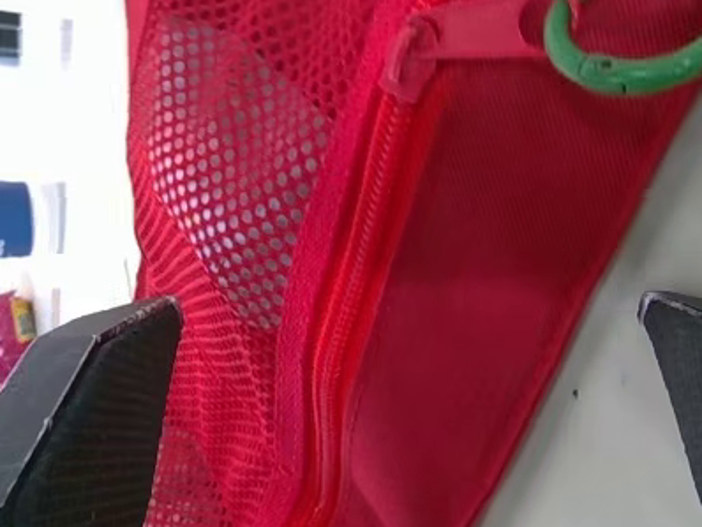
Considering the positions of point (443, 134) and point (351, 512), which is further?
point (351, 512)

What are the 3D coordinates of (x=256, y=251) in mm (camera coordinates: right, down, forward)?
(-18, -2, 127)

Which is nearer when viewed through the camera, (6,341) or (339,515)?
(339,515)

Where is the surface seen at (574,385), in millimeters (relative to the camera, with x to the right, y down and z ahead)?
(35, 19, 108)

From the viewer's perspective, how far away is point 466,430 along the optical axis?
11.9cm

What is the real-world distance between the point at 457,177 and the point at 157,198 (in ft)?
0.216

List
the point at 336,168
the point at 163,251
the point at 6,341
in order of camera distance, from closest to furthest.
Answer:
the point at 336,168 → the point at 163,251 → the point at 6,341

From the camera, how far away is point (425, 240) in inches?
4.17

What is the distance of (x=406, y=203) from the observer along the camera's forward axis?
10.1 centimetres

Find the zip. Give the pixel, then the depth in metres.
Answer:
[336,302], 0.111 metres

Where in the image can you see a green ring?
[635,18]

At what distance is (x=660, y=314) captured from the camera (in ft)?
0.313

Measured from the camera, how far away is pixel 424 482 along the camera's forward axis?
0.124 metres

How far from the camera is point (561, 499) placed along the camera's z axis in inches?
4.39

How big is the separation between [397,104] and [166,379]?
0.160 feet

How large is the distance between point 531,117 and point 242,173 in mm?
55

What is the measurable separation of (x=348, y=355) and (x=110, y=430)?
0.165 feet

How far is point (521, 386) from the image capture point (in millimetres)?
114

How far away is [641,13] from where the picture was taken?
3.28 inches
